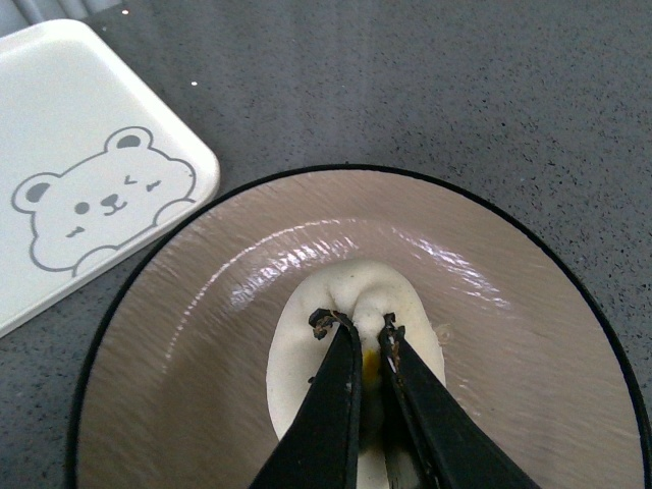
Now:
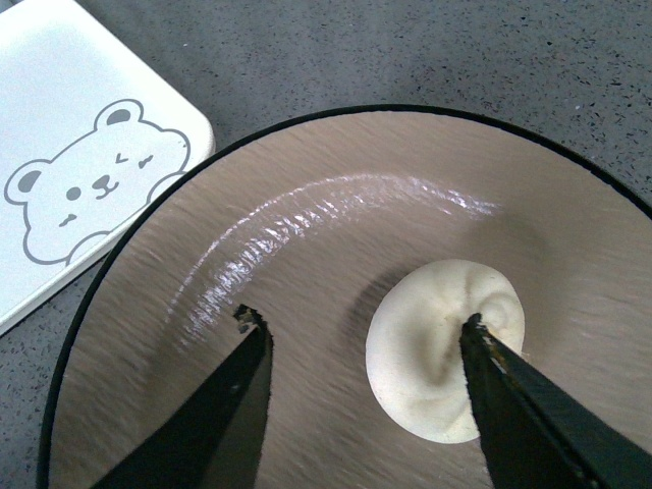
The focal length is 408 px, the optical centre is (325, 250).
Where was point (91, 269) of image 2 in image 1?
[97, 279]
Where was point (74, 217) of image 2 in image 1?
[82, 230]
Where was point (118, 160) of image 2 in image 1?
[127, 181]
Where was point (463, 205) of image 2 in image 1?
[430, 252]
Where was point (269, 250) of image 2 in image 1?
[269, 275]
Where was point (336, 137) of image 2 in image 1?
[333, 187]
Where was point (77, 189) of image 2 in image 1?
[86, 205]
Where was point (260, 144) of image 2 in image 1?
[269, 186]
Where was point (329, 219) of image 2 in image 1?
[321, 254]
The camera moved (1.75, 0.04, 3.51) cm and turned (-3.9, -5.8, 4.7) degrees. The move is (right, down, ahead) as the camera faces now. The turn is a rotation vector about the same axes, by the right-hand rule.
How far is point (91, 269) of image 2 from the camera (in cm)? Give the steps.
Match in image 1: (97, 279)
Lens distortion: small
With the camera's turn undone = (97, 279) rotated by (3.9, 5.8, -4.7) degrees = (151, 266)
Disparity in x = 151 - 91 = 60 px
Pixels from centre = 151 - 325 = -174 px
Depth = (focal length × move right - pixels from centre × move ahead) / disparity = (408 × 1.75 - (-174) × 3.51) / 60 = (714 - (-610.74)) / 60 = 1324.74 / 60 = 22.1 cm
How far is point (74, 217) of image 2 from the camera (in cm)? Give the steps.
Match in image 1: (82, 230)
Lens distortion: small
With the camera's turn undone = (82, 230) rotated by (3.9, 5.8, -4.7) degrees = (132, 221)
Disparity in x = 132 - 74 = 58 px
Pixels from centre = 132 - 325 = -193 px
Depth = (focal length × move right - pixels from centre × move ahead) / disparity = (408 × 1.75 - (-193) × 3.51) / 58 = (714 - (-677.43)) / 58 = 1391.43 / 58 = 24.0 cm
